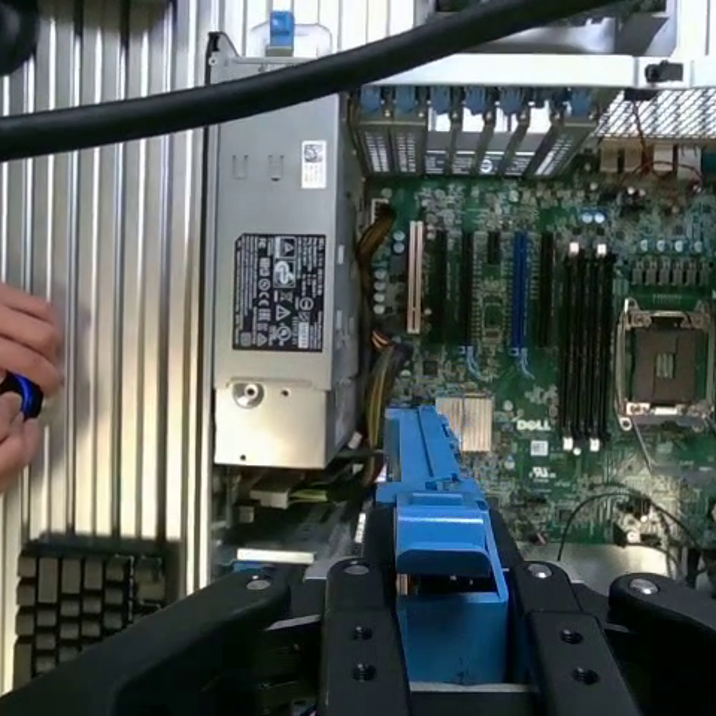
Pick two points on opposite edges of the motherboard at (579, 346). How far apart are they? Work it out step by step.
True size: about 29.9 cm
Edge pixels: (577, 163), (583, 541)
Size in pixels = sqrt((583 - 577)^2 + (541 - 163)^2) = 378 px
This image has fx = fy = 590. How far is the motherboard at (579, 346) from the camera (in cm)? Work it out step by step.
Depth = focal length * true size / size in pixels = 590 * 29.9 / 378 = 46.7 cm
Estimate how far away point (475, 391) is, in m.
0.467
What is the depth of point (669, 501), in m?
0.462
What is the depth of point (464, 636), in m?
0.107
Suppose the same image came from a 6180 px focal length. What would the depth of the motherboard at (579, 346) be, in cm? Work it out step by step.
Depth = focal length * true size / size in pixels = 6180 * 29.9 / 378 = 488.8 cm
